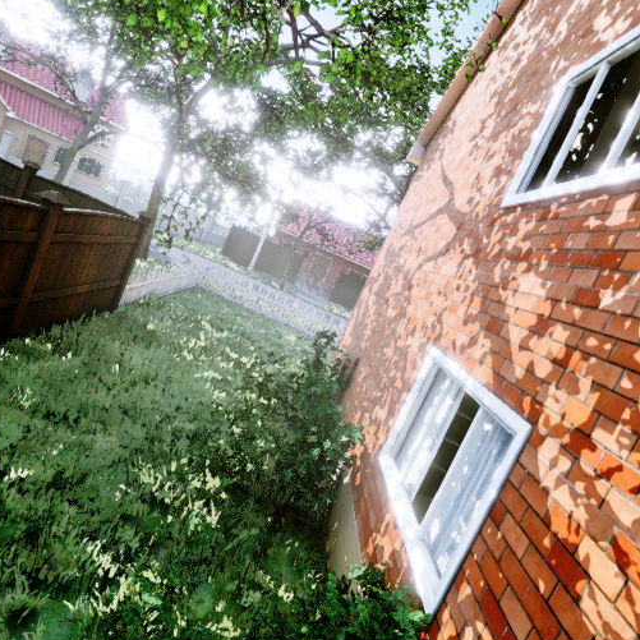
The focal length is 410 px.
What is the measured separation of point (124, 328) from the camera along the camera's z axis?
822cm

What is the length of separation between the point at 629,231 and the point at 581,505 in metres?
1.53

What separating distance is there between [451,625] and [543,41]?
20.5ft

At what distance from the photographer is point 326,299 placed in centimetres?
3205

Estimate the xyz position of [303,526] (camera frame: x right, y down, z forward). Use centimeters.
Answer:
(-23, 255, 535)

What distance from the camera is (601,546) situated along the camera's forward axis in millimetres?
1914

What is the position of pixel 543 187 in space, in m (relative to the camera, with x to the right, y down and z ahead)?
(1.95, -1.19, 3.64)

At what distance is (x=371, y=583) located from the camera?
215cm

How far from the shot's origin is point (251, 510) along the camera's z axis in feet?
17.0

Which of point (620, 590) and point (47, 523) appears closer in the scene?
point (620, 590)

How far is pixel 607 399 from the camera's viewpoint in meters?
2.16

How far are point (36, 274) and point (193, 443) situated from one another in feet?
12.0

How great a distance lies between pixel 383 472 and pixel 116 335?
19.0ft

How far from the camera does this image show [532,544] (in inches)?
89.5

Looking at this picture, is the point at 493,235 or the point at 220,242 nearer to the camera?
the point at 493,235

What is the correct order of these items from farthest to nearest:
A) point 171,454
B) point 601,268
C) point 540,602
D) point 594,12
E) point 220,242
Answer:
point 220,242, point 171,454, point 594,12, point 601,268, point 540,602

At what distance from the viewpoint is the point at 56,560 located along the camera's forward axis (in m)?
3.52

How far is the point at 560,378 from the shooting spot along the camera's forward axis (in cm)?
253

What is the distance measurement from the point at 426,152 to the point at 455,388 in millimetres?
7909

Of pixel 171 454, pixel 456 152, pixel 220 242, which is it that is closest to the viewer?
pixel 171 454

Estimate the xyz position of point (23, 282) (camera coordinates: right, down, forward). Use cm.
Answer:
(-436, -56, 569)

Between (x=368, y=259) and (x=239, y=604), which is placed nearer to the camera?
(x=239, y=604)

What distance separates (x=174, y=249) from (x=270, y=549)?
22369mm
